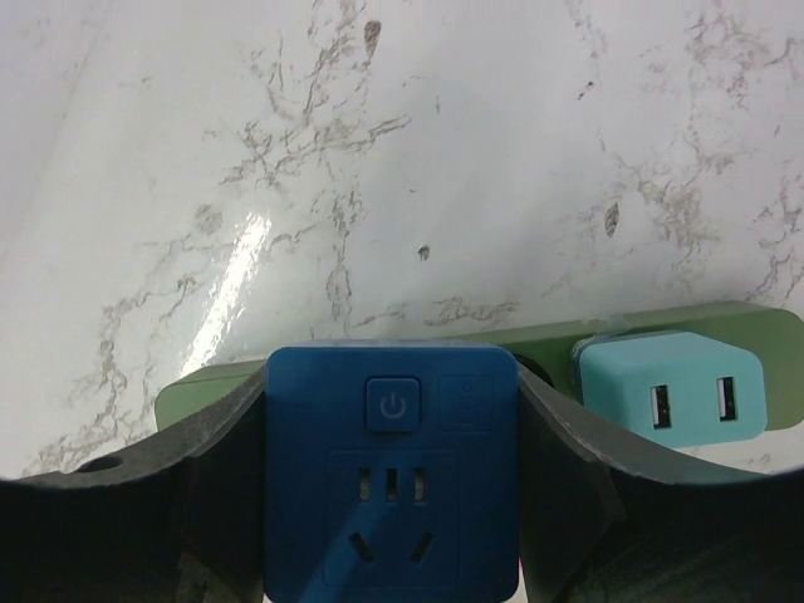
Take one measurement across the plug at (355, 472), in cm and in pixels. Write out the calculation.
Actual span ≈ 5.6 cm
Edges: (266, 472), (516, 472)
Span in the image = 516 - 266 = 250 px
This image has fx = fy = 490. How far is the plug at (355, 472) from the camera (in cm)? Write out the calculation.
Depth = focal length × actual span / span in the image = 490 × 5.6 / 250 = 11.0 cm
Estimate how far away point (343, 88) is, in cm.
21.1
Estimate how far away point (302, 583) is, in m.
0.104
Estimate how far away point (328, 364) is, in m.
0.114
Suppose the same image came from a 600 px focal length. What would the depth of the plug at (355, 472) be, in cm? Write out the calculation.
Depth = focal length × actual span / span in the image = 600 × 5.6 / 250 = 13.4 cm
